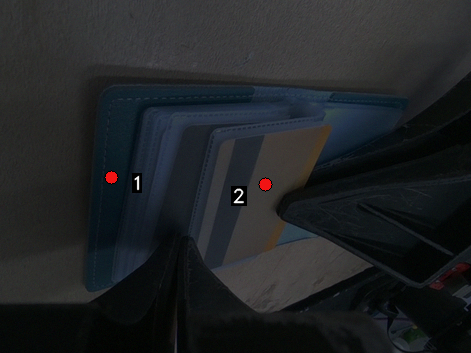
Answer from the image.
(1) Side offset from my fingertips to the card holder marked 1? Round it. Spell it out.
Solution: Left one inch.
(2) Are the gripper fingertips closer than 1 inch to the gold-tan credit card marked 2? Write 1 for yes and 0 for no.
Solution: 0
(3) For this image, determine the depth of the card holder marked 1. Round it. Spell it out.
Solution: Five inches.
